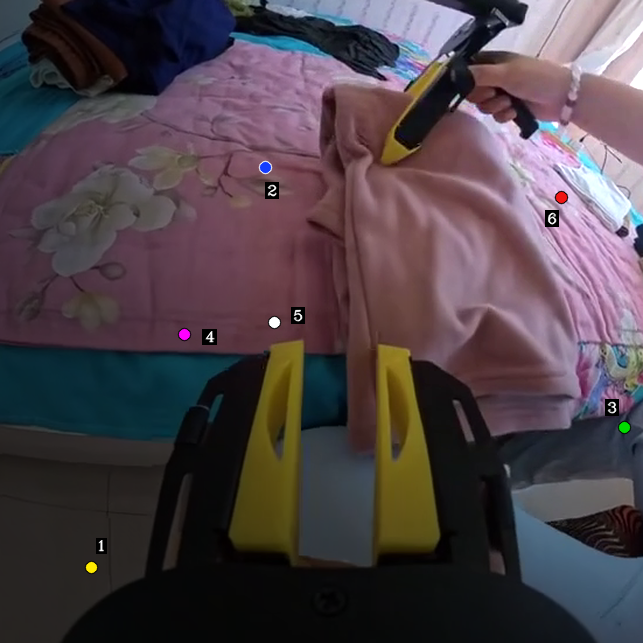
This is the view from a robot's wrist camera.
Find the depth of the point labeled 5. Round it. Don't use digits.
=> Twenty-seven centimetres.
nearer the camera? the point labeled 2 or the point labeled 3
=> The point labeled 2.
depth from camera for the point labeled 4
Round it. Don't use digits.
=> Twenty-five centimetres.
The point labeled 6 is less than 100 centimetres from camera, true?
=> Yes.
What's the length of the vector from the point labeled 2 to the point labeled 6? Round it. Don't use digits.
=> Seventy-six centimetres.
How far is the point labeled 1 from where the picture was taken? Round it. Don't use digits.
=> Fifty-two centimetres.
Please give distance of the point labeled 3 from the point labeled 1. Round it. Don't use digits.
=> One hundred twenty-two centimetres.
